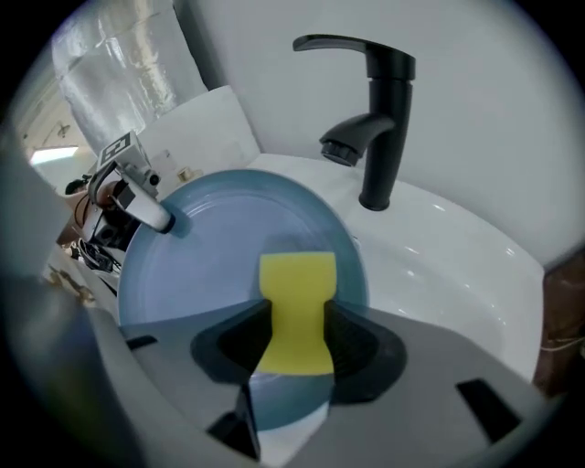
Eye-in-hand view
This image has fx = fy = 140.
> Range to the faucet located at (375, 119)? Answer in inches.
3.2 in
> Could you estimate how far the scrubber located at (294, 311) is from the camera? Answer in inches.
3.7 in
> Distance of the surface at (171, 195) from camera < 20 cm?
yep
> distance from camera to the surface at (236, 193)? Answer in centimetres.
13.7 cm
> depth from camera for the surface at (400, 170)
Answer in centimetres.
19.7 cm
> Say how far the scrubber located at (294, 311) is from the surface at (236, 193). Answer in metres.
0.126 m
